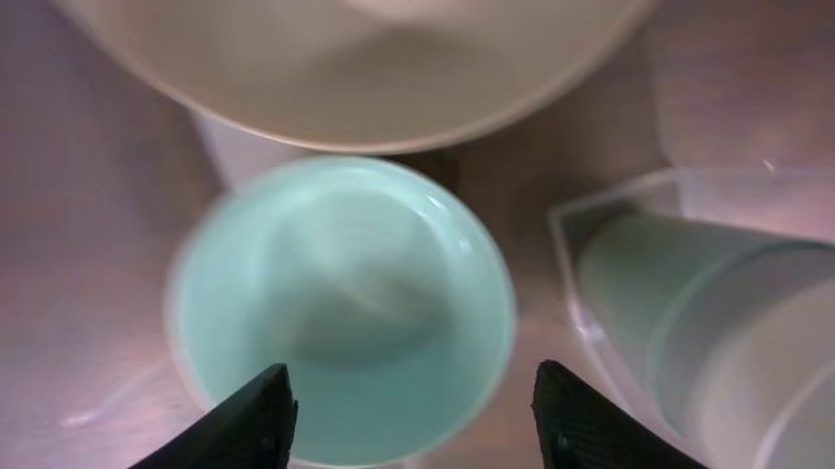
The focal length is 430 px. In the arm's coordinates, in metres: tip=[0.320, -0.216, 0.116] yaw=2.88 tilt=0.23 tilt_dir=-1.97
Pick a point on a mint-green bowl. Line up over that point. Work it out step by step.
Mint-green bowl: at (367, 271)
Going straight down, the gripper lands at: (410, 256)
Gap right in the image ≈ -0.021 m
Gap up in the image ≈ -0.008 m
Image right, in the arm's axes = (cos(yaw), sin(yaw)) = (cos(2.88), sin(2.88)) = (-0.966, 0.259)
Image up, in the arm's axes = (-sin(yaw), cos(yaw)) = (-0.259, -0.966)
Move = gap right × image right + gap up × image up = -0.021 × (-0.966, 0.259) + (-0.008) × (-0.259, -0.966) = (0.022, 0.002) m
Target = tip + move = (0.320, -0.216) + (0.022, 0.002) = (0.342, -0.214) m
Length of the move = √(0.022² + 0.002²) = 0.022 m
Lined up to begin with (within 0.02 m)? 0.022 ≥ 0.02, so no
